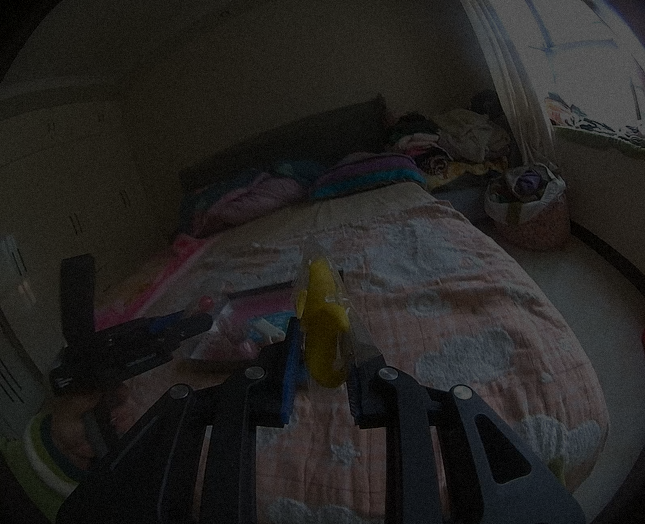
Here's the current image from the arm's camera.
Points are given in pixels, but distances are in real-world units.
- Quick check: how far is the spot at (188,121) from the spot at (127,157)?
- 99 cm.
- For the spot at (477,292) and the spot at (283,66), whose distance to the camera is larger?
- The spot at (283,66).
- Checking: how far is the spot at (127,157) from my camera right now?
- 217 cm.
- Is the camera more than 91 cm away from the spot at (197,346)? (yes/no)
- No.
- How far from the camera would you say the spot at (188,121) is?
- 210 cm.
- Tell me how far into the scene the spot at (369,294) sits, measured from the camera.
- 47 cm.
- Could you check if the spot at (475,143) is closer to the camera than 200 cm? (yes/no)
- Yes.
